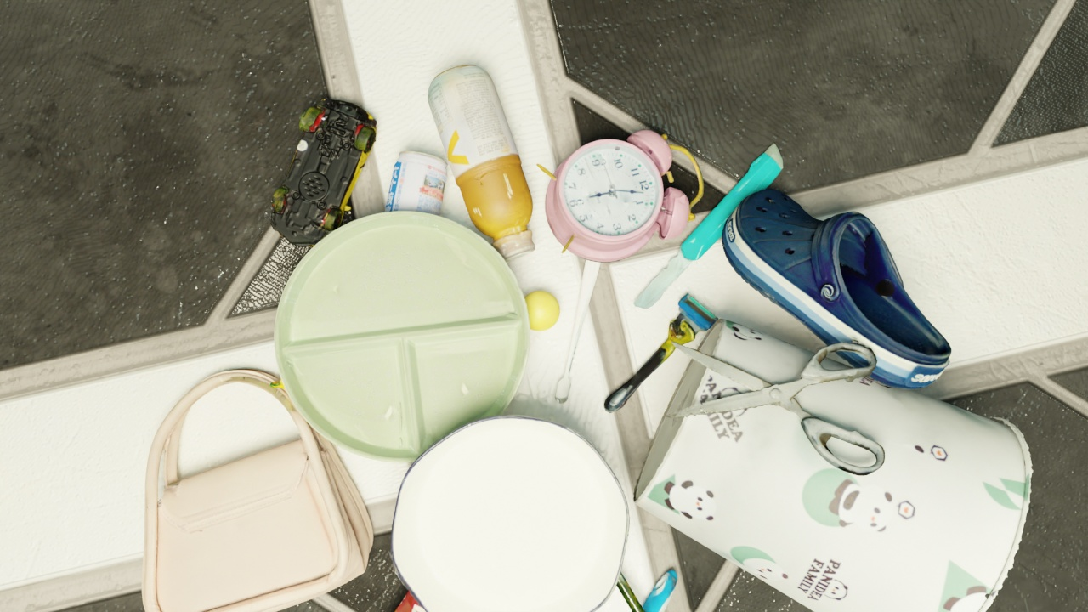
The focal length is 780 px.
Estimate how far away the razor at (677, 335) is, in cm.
77.7
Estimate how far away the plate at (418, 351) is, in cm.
71.7
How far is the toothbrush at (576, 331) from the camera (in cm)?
78.3
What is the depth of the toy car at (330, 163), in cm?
77.2
